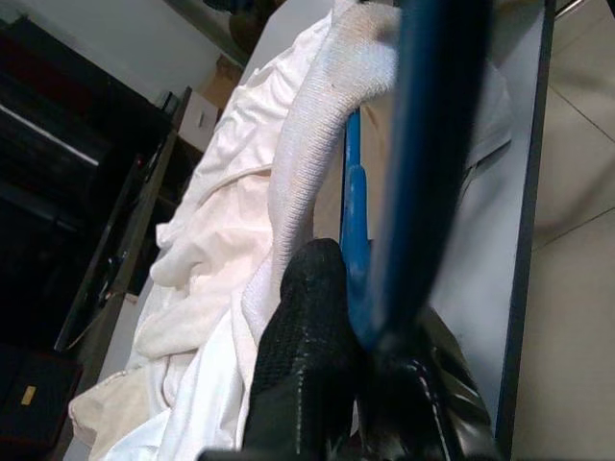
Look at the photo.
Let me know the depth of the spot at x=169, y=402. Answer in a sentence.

Along the camera's viewing axis, the spot at x=169, y=402 is 38.0 cm out.

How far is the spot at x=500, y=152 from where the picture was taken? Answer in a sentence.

From where the picture was taken, the spot at x=500, y=152 is about 27.2 cm away.

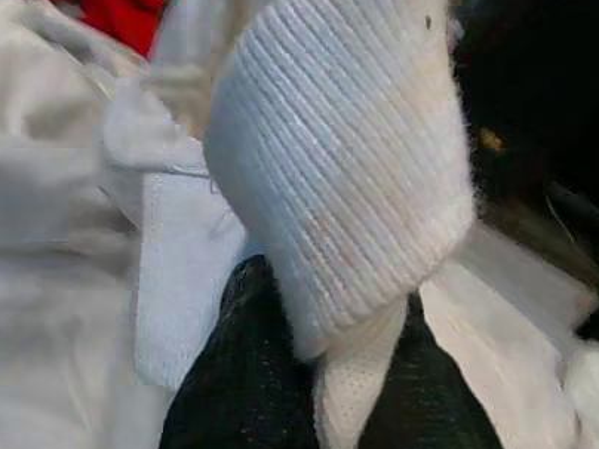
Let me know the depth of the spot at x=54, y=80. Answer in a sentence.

Along the camera's viewing axis, the spot at x=54, y=80 is 34.8 cm out.

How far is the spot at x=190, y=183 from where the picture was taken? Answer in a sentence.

From where the picture was taken, the spot at x=190, y=183 is about 11.8 cm away.

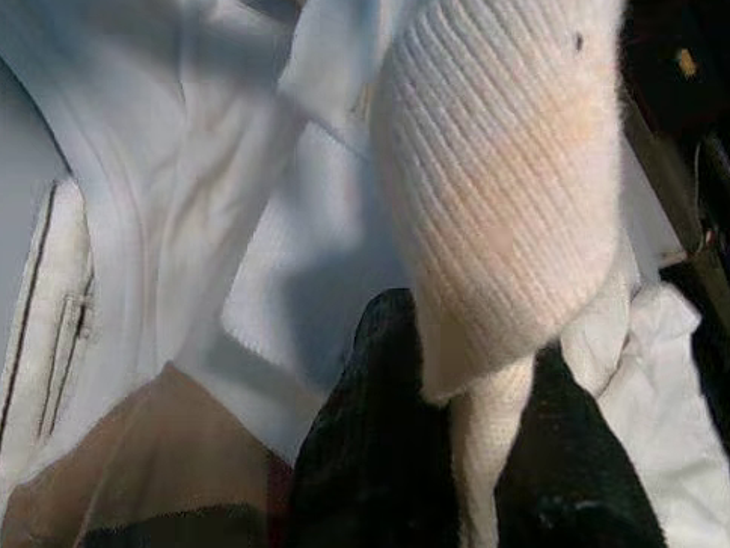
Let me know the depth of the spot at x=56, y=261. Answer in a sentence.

Along the camera's viewing axis, the spot at x=56, y=261 is 21.9 cm out.

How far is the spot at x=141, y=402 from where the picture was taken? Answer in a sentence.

From where the picture was taken, the spot at x=141, y=402 is about 20.7 cm away.

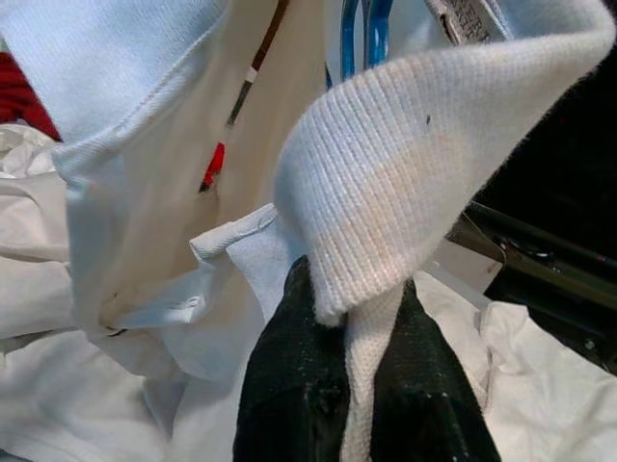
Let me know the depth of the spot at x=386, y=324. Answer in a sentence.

Along the camera's viewing axis, the spot at x=386, y=324 is 6.2 cm out.

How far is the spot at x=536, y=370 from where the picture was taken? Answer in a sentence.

From where the picture was taken, the spot at x=536, y=370 is about 54.9 cm away.

